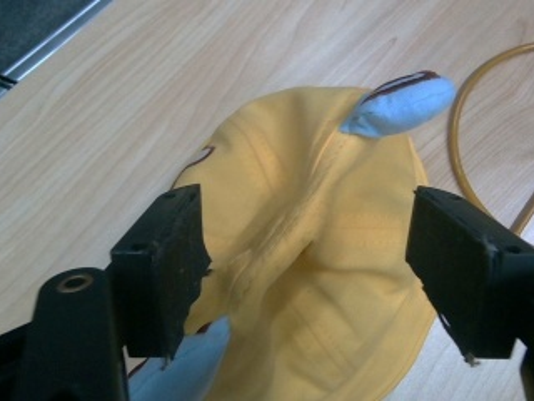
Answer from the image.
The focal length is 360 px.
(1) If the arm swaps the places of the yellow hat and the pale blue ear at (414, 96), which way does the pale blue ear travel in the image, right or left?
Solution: Left
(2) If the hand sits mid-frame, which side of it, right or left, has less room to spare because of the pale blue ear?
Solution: Right
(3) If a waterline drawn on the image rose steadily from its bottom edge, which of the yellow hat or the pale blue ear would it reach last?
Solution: The pale blue ear
